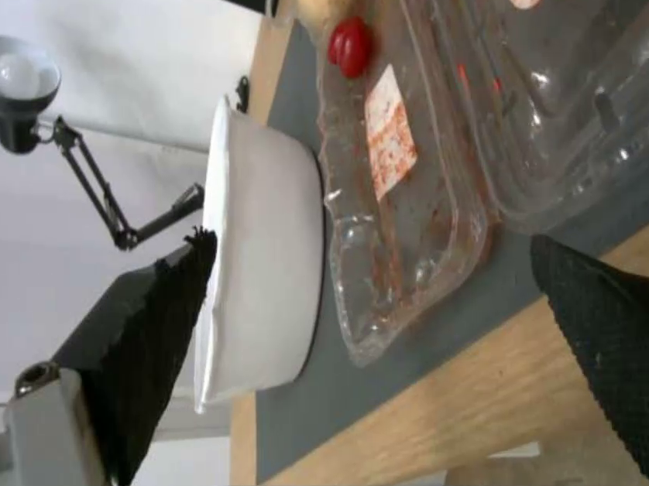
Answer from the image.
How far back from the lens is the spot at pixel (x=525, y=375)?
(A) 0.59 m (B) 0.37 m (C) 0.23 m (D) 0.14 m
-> D
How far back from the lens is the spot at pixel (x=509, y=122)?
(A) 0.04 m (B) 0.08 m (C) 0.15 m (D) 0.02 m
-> C
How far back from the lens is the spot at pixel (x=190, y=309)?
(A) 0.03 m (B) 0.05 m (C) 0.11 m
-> C
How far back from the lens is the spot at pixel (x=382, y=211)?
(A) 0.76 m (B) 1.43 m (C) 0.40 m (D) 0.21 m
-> D
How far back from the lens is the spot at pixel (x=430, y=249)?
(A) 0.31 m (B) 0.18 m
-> B
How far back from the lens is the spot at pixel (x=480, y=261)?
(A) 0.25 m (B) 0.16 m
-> B
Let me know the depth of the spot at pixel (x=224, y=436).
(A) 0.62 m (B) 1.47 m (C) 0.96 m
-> C
